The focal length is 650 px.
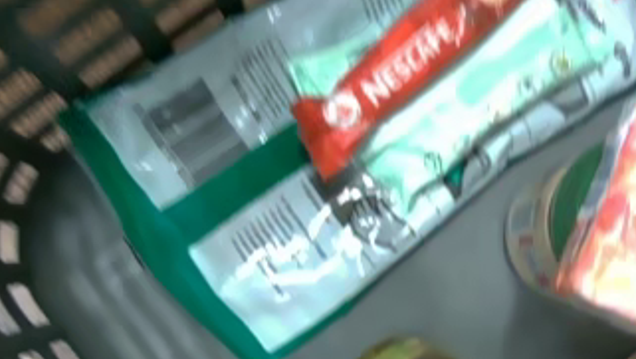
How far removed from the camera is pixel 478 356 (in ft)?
0.956

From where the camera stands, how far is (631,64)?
302 millimetres

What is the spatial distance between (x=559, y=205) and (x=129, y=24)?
17.3 centimetres

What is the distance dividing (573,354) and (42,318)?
0.237m

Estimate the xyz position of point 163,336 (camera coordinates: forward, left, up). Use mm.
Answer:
(294, 70, -71)

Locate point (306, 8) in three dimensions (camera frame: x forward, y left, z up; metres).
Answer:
(0.287, 0.004, 0.073)

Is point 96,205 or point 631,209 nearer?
point 631,209

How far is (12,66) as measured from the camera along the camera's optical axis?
0.747 ft

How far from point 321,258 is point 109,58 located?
4.64 inches

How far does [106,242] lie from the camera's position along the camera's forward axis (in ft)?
0.984

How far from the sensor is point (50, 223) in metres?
0.297

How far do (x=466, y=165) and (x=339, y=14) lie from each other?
0.087 metres

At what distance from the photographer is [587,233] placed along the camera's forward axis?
0.647 feet

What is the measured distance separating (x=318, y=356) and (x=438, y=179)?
0.320 feet

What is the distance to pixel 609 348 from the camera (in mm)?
284

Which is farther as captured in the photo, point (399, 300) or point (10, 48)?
point (399, 300)

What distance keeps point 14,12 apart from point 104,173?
7.6 cm

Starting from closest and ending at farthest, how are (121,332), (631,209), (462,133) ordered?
(631,209), (462,133), (121,332)

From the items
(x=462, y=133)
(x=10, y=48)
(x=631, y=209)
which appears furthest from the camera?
(x=462, y=133)

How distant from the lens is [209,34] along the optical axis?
28.0 centimetres

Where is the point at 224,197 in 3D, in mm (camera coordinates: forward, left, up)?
(283, 39, -8)

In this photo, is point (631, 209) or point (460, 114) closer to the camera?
point (631, 209)

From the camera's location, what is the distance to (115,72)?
0.882 feet
